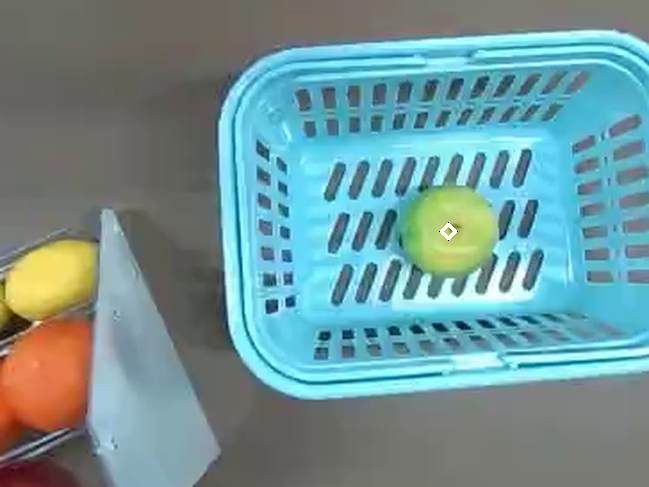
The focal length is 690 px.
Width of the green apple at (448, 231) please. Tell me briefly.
roughly 7.8 cm
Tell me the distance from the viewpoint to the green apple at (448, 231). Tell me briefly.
56.8 cm from the camera.
